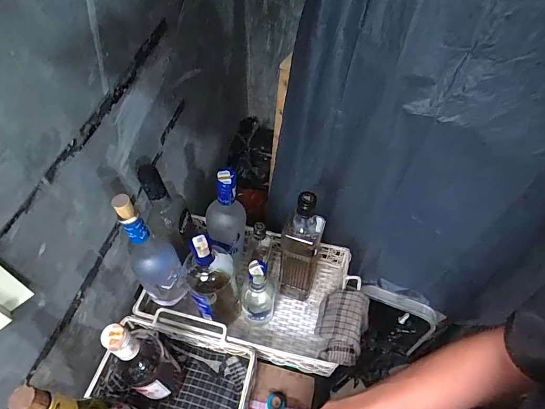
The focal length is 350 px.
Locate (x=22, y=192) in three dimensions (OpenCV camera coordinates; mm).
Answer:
(-276, -14, 378)

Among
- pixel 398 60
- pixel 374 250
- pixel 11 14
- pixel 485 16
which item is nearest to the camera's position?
pixel 11 14

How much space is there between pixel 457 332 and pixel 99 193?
91.0 centimetres

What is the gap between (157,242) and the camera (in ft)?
1.83

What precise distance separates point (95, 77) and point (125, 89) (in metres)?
0.07

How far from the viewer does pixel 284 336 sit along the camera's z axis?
2.316 feet

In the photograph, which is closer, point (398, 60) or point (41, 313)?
point (41, 313)

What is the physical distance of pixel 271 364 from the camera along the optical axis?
0.67 metres

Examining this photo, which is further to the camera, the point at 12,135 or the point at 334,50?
the point at 334,50

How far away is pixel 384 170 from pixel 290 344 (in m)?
0.38

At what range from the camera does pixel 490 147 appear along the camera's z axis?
1.847ft

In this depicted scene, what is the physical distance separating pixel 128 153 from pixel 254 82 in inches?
28.59

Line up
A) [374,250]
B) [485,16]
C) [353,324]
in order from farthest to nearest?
1. [374,250]
2. [353,324]
3. [485,16]

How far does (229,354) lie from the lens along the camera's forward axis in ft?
2.11

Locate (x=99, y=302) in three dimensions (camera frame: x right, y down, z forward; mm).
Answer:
(-288, 162, 574)

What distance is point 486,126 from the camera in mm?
550

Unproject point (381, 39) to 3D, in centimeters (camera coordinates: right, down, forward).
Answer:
(16.0, -24.3, 52.5)

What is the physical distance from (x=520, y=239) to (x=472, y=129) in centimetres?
26.6

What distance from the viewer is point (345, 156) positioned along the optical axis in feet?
2.19

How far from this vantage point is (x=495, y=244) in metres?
0.71

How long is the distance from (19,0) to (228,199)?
1.133 feet

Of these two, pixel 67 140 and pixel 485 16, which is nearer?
pixel 67 140

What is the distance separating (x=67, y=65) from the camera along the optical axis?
1.344ft
